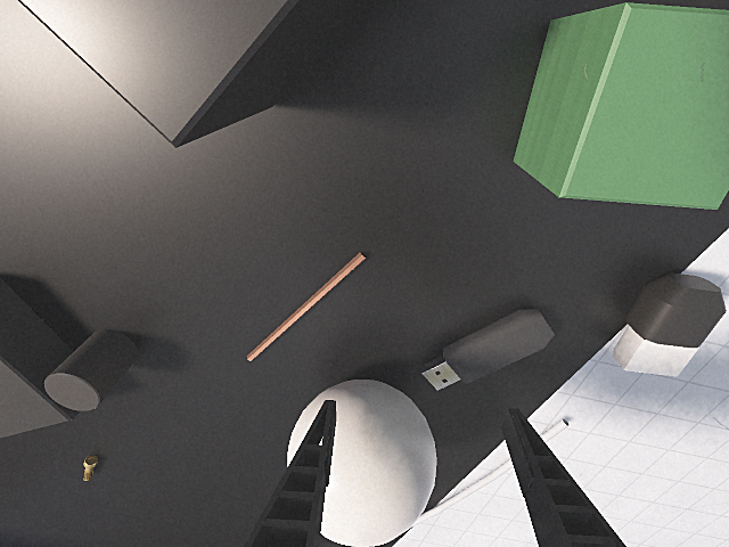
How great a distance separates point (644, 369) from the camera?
13.2cm

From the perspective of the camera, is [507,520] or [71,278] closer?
[71,278]

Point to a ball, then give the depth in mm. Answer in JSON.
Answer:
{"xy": [373, 463], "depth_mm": 116}

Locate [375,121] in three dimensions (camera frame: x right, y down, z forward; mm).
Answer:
(3, -45, 107)

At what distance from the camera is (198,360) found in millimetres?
160

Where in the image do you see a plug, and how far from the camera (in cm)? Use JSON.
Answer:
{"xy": [669, 324], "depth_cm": 12.0}

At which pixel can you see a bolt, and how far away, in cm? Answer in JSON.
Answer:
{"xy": [90, 464], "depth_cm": 19.4}

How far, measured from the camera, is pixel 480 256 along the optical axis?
12.8 cm

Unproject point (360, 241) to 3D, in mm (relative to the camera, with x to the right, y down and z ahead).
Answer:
(-1, -11, 127)

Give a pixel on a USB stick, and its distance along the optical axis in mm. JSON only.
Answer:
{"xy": [490, 349], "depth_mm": 138}

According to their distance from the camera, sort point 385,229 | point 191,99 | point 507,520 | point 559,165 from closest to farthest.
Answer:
point 191,99
point 559,165
point 385,229
point 507,520

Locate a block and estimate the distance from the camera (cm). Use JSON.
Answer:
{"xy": [632, 107], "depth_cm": 7.1}

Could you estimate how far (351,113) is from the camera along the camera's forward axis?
107mm

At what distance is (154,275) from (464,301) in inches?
4.61

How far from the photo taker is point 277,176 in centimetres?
11.7

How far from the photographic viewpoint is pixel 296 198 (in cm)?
12.1

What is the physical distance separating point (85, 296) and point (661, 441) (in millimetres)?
263

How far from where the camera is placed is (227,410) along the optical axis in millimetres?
176

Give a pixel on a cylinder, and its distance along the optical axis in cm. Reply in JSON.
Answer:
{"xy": [91, 370], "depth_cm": 13.6}

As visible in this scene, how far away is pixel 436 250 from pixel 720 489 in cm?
21.1

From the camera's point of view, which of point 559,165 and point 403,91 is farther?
point 403,91

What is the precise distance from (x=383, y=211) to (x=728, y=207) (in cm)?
10.9

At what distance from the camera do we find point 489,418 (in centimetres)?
17.0
